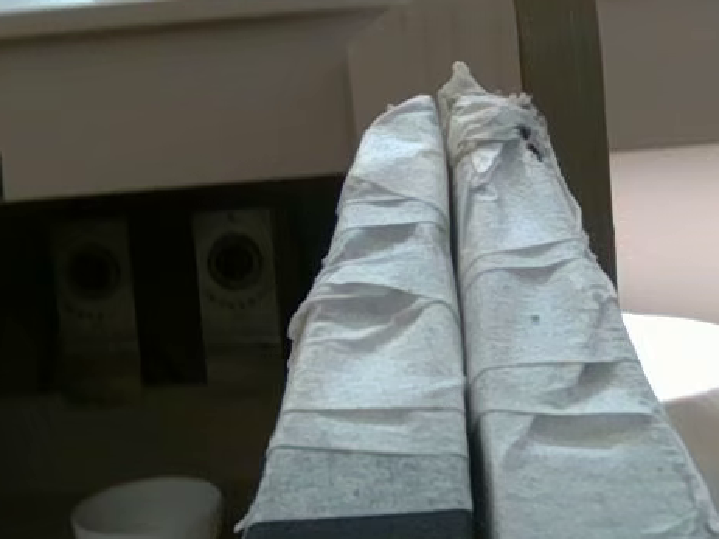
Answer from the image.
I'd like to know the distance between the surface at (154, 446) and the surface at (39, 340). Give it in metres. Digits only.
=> 0.157
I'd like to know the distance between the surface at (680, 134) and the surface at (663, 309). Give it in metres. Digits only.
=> 0.399
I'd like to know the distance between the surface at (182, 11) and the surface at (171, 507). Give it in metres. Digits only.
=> 0.474
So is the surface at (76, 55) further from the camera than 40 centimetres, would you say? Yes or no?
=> yes
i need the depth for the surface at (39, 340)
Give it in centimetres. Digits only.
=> 101.8
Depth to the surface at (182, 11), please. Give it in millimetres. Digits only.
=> 560
